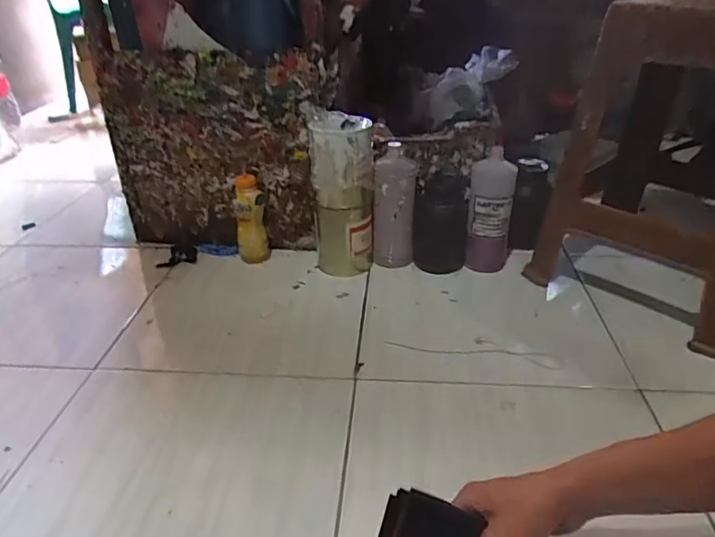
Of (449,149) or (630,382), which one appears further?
(449,149)

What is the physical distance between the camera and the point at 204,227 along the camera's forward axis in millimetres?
1121

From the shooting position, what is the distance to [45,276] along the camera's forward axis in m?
1.039

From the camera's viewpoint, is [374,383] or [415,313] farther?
[415,313]

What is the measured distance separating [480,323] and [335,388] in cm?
27.7

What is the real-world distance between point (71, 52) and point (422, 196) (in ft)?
6.079

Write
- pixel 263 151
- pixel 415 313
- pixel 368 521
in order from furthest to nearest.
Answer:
1. pixel 263 151
2. pixel 415 313
3. pixel 368 521

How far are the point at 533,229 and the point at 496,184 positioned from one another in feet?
0.549

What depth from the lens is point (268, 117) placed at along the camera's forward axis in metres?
0.982

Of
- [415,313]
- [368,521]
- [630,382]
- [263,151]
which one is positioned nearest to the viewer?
[368,521]

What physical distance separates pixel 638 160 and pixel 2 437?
125.0 cm

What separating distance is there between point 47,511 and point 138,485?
0.097 metres

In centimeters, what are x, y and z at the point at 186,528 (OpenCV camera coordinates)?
(-19.4, 29.5, 61.1)

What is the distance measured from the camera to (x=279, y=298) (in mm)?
944

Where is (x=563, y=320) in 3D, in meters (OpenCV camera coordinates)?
(0.345, 0.087, 0.901)

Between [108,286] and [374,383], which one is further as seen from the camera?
[108,286]

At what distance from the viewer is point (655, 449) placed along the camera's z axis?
428 mm

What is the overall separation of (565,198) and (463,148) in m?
0.204

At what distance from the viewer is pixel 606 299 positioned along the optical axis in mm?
941

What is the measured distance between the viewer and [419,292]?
963mm

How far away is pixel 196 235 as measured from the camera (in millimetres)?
1136

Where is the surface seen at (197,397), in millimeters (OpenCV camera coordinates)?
(-218, 176, 735)

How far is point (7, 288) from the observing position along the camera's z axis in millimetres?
1015
